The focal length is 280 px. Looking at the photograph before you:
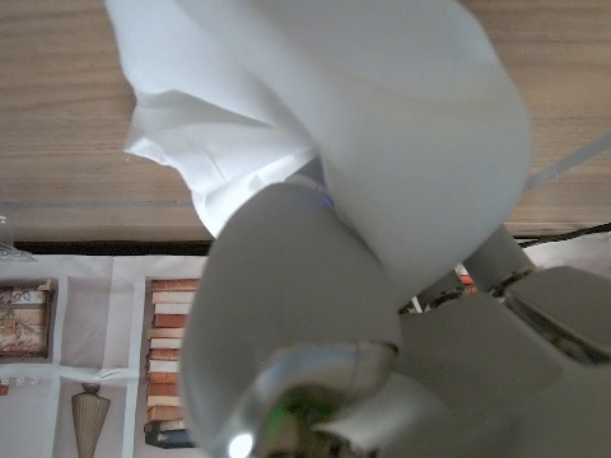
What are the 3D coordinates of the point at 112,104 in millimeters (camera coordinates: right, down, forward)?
(-94, -56, 150)

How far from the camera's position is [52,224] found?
418mm

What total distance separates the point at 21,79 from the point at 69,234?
1.460ft

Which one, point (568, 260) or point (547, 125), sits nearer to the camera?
point (547, 125)

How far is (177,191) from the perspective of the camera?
0.897ft

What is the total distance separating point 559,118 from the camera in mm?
144

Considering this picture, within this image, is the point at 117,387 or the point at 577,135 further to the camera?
the point at 117,387

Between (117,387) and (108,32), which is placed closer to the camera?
(108,32)

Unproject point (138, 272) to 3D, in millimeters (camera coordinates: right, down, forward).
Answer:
(-292, 73, 518)

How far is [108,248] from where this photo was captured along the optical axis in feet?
1.755

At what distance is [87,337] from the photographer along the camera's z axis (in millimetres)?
513

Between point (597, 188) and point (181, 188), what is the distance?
37.7 centimetres

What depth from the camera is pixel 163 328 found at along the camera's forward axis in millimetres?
503

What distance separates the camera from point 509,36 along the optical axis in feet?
0.329

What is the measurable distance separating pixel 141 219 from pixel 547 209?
0.490m

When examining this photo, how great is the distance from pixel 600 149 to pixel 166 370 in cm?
59.7

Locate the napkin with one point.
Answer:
(337, 140)

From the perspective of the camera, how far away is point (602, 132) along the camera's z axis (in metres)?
0.155
